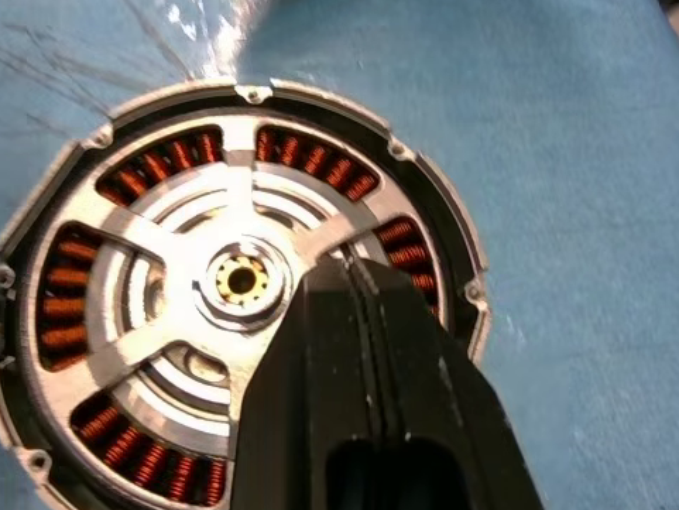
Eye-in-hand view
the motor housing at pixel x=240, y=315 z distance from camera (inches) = 4.1
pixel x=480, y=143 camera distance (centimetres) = 15.8
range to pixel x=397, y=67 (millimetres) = 166
